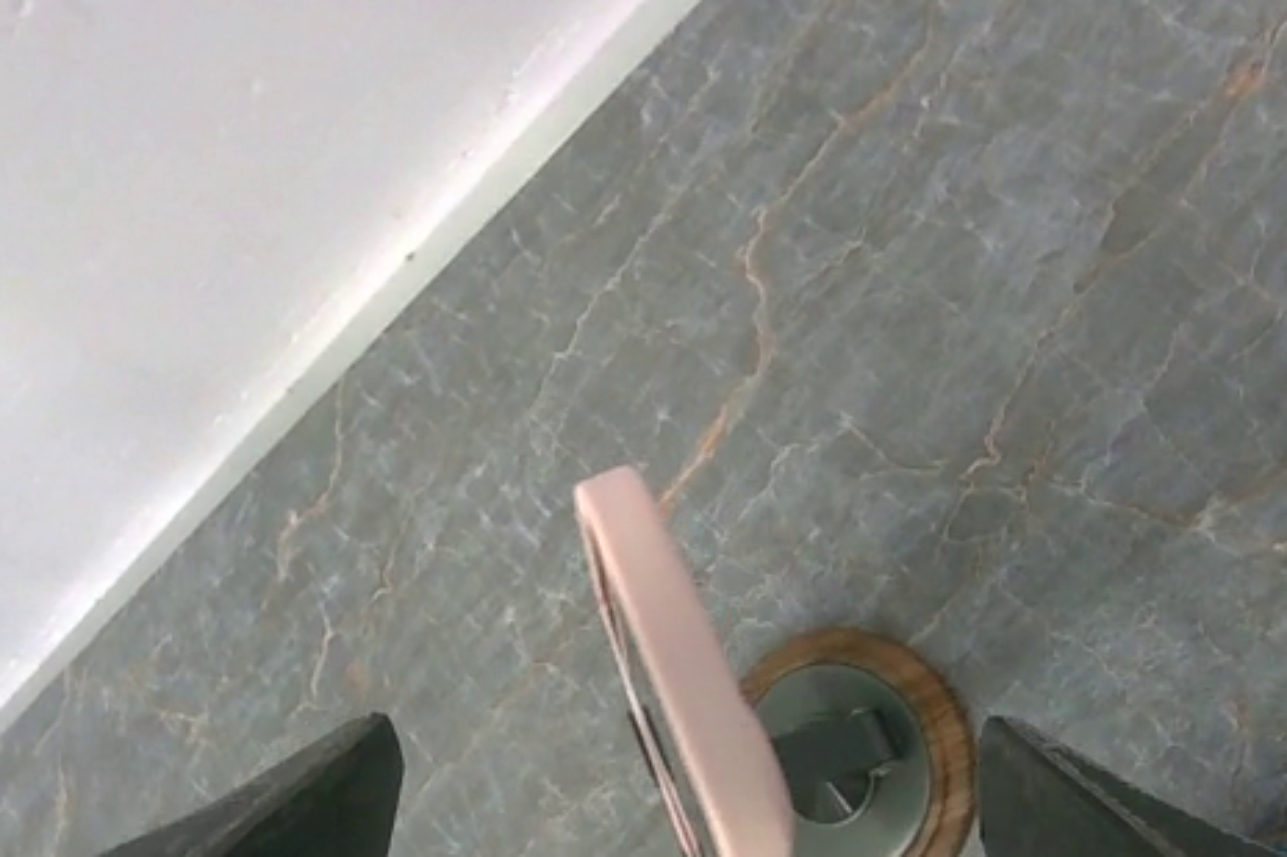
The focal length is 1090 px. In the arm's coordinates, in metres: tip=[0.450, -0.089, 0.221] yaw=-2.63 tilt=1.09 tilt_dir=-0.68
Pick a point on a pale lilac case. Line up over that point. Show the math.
Pale lilac case: at (653, 608)
Where the gripper would land: (768, 737)
Offset right in the picture ≈ -0.018 m
Offset up in the picture ≈ 0.021 m
Picture right, in the arm's axes = (cos(yaw), sin(yaw)) = (cos(-2.63), sin(-2.63)) = (-0.872, -0.490)
Picture up, in the arm's axes = (-sin(yaw), cos(yaw)) = (0.490, -0.872)
Move = offset right × picture right + offset up × picture up = -0.018 × (-0.872, -0.490) + 0.021 × (0.490, -0.872) = (0.026, -0.009) m
New position = tip + move = (0.450, -0.089) + (0.026, -0.009) = (0.476, -0.098) m
Distance to move = √(0.026² + (-0.009)²) = 0.028 m
Lined up to begin with (within 0.02 m)? 0.028 ≥ 0.02, so no
